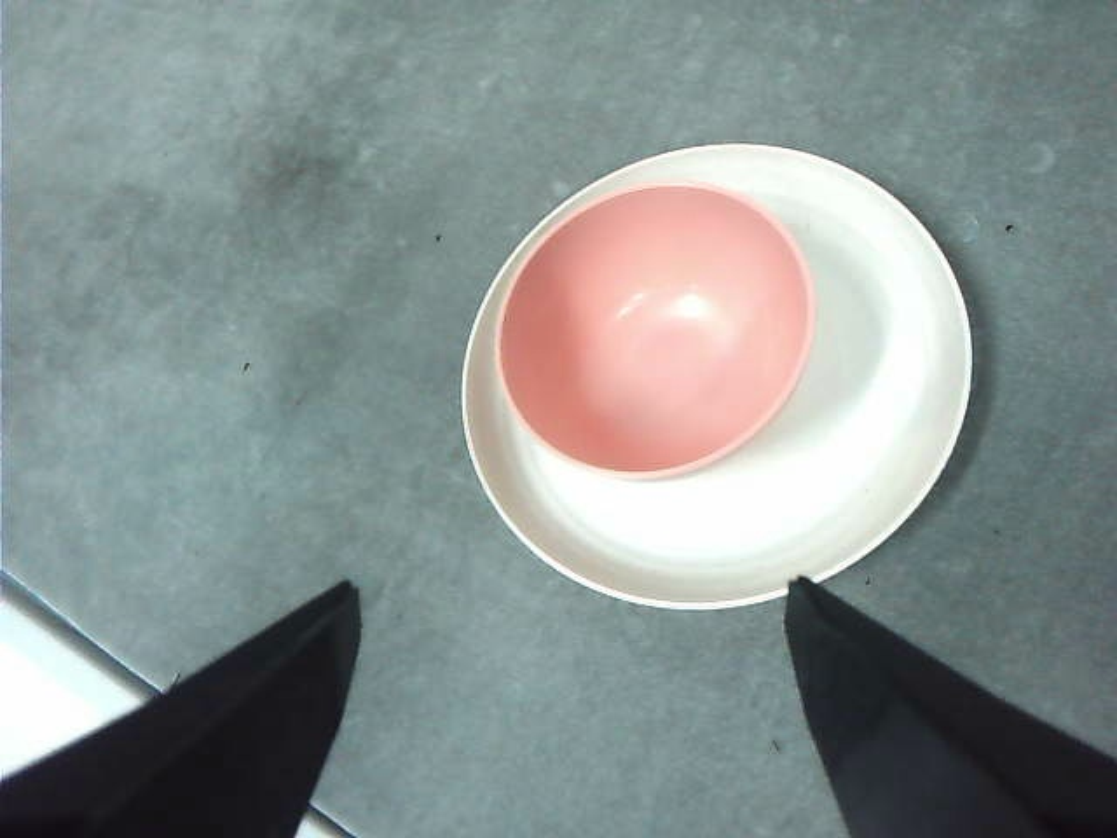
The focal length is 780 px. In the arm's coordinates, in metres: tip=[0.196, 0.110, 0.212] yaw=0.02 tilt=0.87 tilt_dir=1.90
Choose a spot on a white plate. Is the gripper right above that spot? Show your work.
White plate: pixel (824, 484)
Spot straight below the gripper: (753, 713)
Offset right in the image ≈ 0.036 m
Offset up in the image ≈ 0.081 m
Image right, in the arm's axes = (cos(yaw), sin(yaw)) = (cos(0.02), sin(0.02)) = (1.000, 0.020)
Image up, in the arm's axes = (-sin(yaw), cos(yaw)) = (-0.020, 1.000)
Move = offset right × image right + offset up × image up = 0.036 × (1.000, 0.020) + 0.081 × (-0.020, 1.000) = (0.034, 0.082) m
New position = tip + move = (0.196, 0.110) + (0.034, 0.082) = (0.230, 0.192) m
Length of the move = √(0.034² + 0.082²) = 0.089 m
Lined up (within 0.02 m)? 0.089 ≥ 0.02, so no
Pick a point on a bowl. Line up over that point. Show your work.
Bowl: pixel (657, 318)
Spot straight below the gripper: (753, 713)
Offset right in the image ≈ -0.026 m
Offset up in the image ≈ 0.167 m
Image right, in the arm's axes = (cos(yaw), sin(yaw)) = (cos(0.02), sin(0.02)) = (1.000, 0.020)
Image up, in the arm's axes = (-sin(yaw), cos(yaw)) = (-0.020, 1.000)
Move = offset right × image right + offset up × image up = -0.026 × (1.000, 0.020) + 0.167 × (-0.020, 1.000) = (-0.029, 0.166) m
New position = tip + move = (0.196, 0.110) + (-0.029, 0.166) = (0.167, 0.276) m
Length of the move = √((-0.029)² + 0.166²) = 0.169 m
Lined up before the move (within 0.02 m)? 0.169 ≥ 0.02, so no
